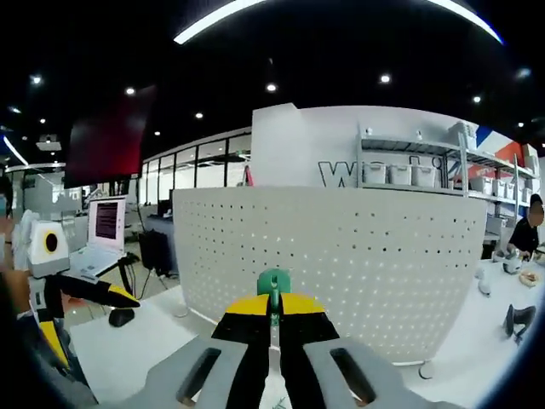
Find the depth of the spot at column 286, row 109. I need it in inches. Approximately 101.1 inches.
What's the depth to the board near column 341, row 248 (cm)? Approximately 26.7 centimeters.
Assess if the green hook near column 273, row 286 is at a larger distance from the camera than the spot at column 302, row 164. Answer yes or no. No.
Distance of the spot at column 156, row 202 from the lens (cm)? Approximately 494.8 centimeters.
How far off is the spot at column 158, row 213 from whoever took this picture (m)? Approximately 2.433 meters.
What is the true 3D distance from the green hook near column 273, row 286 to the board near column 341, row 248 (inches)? Approximately 7.0 inches.
